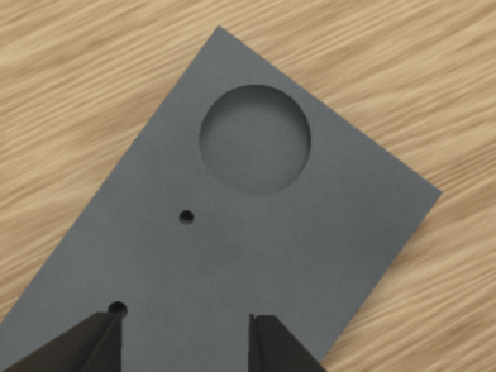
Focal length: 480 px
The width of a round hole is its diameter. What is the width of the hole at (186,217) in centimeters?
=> 0.5
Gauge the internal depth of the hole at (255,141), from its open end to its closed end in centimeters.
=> 0.6
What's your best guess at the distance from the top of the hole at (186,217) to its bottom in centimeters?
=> 0.9
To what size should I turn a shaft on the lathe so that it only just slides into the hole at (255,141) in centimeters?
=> 3.8
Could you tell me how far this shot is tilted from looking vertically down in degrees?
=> 7
